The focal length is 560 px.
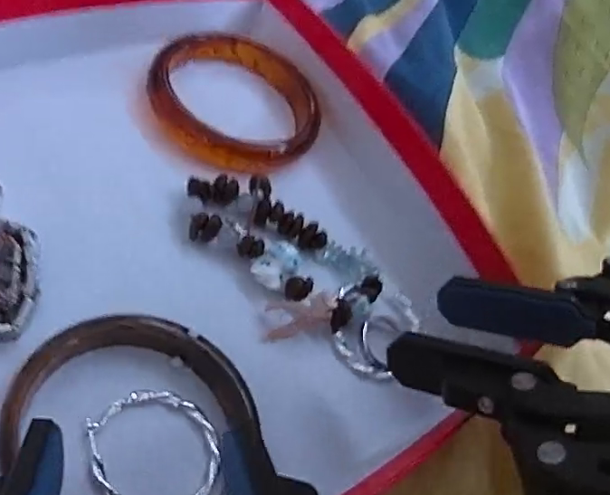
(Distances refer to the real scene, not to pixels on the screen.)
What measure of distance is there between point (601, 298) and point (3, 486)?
180mm

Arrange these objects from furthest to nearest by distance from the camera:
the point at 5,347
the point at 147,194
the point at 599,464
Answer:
the point at 147,194, the point at 5,347, the point at 599,464

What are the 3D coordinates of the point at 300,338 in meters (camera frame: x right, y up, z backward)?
(-0.001, -0.031, -0.189)

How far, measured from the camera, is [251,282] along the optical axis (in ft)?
0.628

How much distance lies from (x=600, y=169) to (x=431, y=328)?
206mm

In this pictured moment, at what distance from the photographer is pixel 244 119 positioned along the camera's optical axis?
23.3cm

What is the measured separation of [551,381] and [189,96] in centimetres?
17.6

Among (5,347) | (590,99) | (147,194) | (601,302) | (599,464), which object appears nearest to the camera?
(599,464)

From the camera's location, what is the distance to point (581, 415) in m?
0.123

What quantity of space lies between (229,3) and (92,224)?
0.443 feet

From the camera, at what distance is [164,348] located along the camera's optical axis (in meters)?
0.164

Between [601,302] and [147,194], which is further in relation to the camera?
[147,194]

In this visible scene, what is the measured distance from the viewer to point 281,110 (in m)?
0.247

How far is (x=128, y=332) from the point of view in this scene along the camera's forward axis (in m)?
0.158

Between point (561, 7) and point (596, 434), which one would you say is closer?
point (596, 434)

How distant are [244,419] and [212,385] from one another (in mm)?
15

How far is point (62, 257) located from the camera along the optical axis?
165 mm

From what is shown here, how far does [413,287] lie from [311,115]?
0.085 metres

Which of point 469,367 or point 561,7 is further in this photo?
point 561,7

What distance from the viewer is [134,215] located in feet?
0.608

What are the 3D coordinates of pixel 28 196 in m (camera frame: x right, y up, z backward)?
(-0.092, 0.018, -0.171)

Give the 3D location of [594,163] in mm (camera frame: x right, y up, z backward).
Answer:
(196, 57, -332)

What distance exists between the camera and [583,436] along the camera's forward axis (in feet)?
0.401
